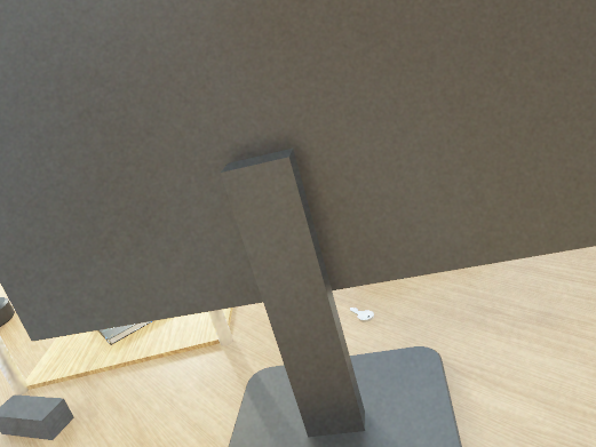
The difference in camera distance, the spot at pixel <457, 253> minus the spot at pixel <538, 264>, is -0.247 metres.
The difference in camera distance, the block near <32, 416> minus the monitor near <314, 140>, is 0.200 metres.
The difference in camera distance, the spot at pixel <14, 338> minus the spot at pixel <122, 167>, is 0.452 metres.
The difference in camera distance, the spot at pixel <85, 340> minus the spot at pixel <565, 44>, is 0.440 metres.
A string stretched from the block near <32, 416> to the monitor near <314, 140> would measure 0.481 metres.
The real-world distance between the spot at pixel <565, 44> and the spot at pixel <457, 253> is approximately 0.173 metres.
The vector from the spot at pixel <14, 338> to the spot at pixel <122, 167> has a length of 0.620 metres.
